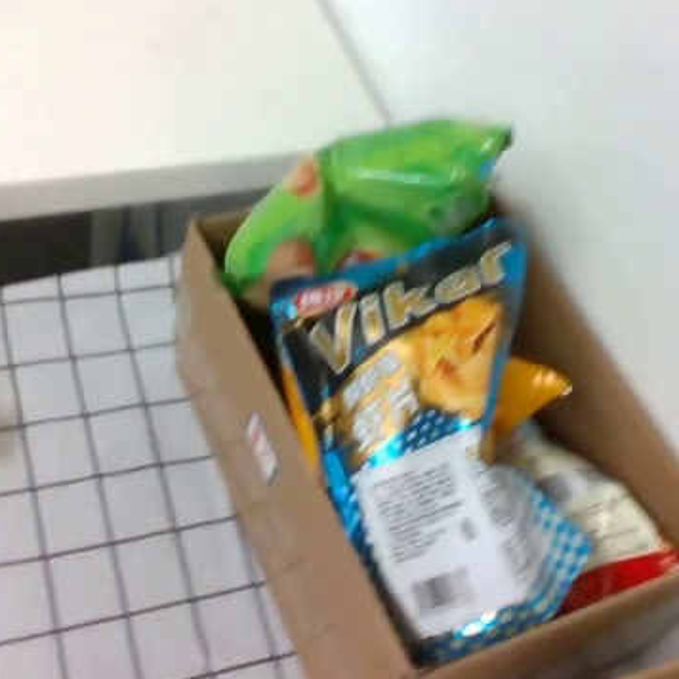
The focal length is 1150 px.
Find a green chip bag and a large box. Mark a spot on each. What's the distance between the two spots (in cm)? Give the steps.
Green chip bag: pixel (395, 187), depth ≈ 65.4 cm
Large box: pixel (361, 672), depth ≈ 59.1 cm
Offset in the image plane ≈ 25.4 cm
Depth offset = 65.4 − 59.1 = 6.3 cm
Straight-line distance = √(offset in the image plane² + depth offset²) = √(25.4² + 6.3²) = 26.2 cm
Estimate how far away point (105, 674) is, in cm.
65.8
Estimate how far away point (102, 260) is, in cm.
90.0
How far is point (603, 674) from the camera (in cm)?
71.9
